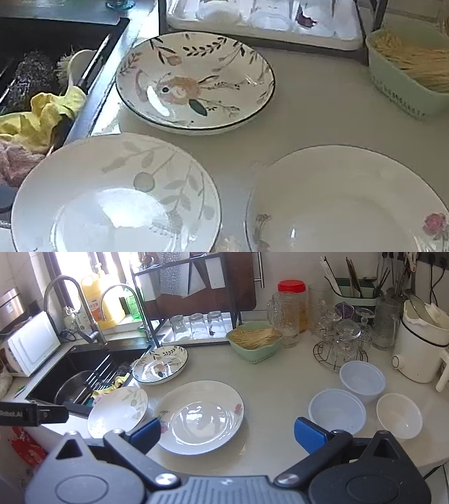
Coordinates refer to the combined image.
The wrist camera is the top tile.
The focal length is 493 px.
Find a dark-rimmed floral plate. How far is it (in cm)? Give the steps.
Location: (194, 81)
Opposite edges: (116, 82), (275, 82)
Size in the image = 275 - 116 = 159 px
Actual size ≈ 18.5 cm
Distance from the camera = focal length * actual size / size in the image = 493 * 18.5 / 159 = 57.4 cm
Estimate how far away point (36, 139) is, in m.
0.579
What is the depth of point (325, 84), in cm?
61.2
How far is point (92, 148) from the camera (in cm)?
47.5
